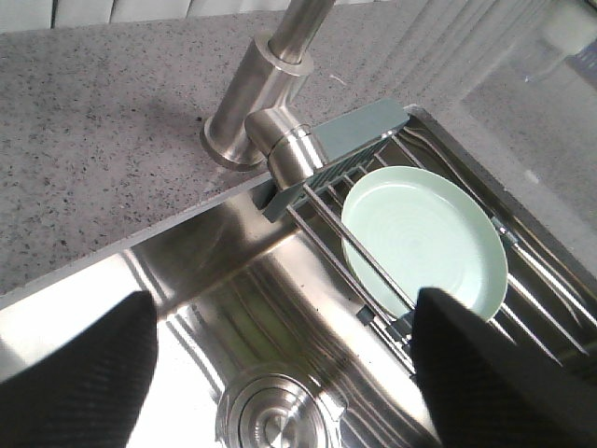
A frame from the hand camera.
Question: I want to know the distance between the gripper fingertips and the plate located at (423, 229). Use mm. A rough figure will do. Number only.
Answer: 402

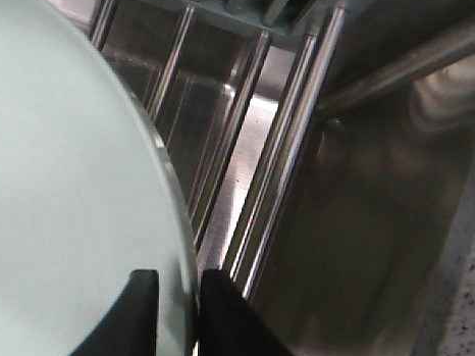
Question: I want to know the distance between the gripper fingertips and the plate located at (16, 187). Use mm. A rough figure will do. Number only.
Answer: 74

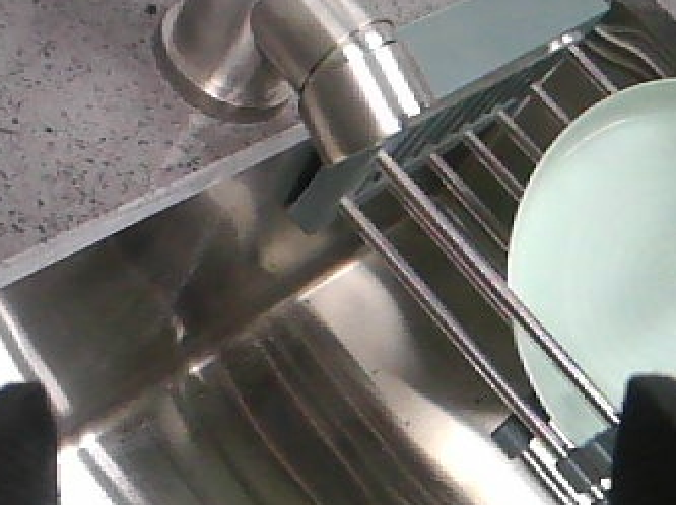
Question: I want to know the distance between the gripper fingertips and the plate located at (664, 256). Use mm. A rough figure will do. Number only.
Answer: 406

